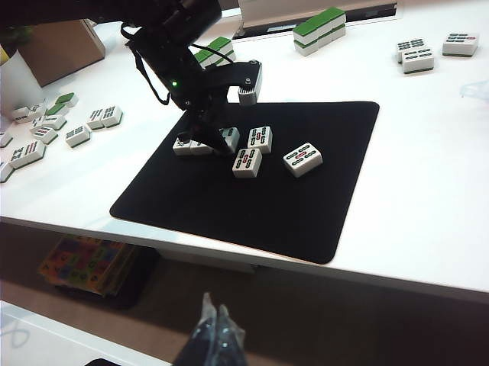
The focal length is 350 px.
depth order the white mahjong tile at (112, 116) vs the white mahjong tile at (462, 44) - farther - The white mahjong tile at (112, 116).
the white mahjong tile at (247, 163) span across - 3.8cm.
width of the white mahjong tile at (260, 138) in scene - 3.7cm.
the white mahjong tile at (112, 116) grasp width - 4.0cm.
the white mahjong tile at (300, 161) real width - 4.9cm.
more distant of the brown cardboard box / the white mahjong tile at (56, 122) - The brown cardboard box.
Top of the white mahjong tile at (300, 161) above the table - 2.3cm.
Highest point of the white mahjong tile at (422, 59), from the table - 2.4cm.
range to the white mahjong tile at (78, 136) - 72.6cm.
